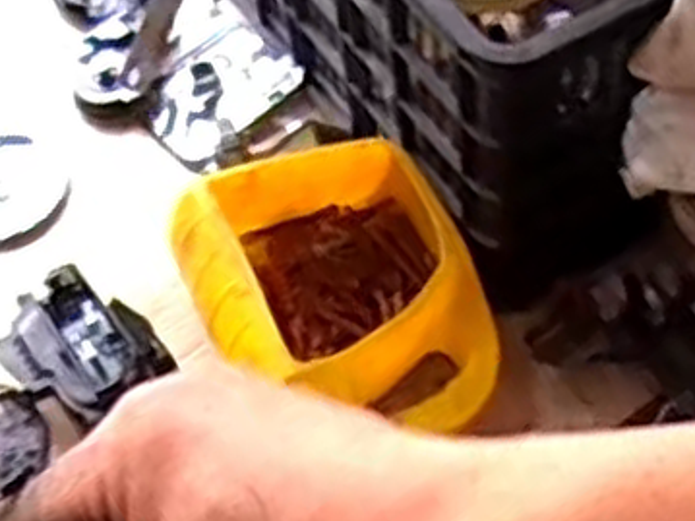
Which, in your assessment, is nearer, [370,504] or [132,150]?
[370,504]

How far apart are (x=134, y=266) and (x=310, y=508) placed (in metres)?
0.71

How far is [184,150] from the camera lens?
104.9 cm

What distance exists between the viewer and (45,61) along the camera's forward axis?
1.10 metres

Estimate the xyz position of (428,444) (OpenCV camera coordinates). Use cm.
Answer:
(1.9, 4.2, 29.3)

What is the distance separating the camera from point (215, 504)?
0.922 feet

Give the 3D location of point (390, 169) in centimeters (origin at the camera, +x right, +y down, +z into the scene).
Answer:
(3.1, -6.6, 93.0)

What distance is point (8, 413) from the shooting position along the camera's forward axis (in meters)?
0.90

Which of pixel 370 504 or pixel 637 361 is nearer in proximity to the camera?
pixel 370 504

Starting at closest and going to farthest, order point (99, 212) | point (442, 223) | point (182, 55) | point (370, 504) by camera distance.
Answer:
point (370, 504) < point (442, 223) < point (99, 212) < point (182, 55)

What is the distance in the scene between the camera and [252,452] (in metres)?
0.29

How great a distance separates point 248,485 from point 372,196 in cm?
66.8

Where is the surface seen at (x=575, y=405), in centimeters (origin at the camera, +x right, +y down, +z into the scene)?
(16.2, 10.3, 89.9)

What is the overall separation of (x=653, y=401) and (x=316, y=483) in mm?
641

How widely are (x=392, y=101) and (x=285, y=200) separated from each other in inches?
4.09

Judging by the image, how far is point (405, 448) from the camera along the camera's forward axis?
0.29 metres

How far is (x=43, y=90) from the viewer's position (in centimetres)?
107.7

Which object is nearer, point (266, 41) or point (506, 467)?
point (506, 467)

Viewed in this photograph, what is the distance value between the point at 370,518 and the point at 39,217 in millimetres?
793

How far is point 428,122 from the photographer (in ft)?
2.82

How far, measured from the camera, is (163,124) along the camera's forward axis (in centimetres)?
106.2

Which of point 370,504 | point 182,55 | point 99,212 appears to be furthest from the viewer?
point 182,55

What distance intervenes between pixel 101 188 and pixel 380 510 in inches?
30.76
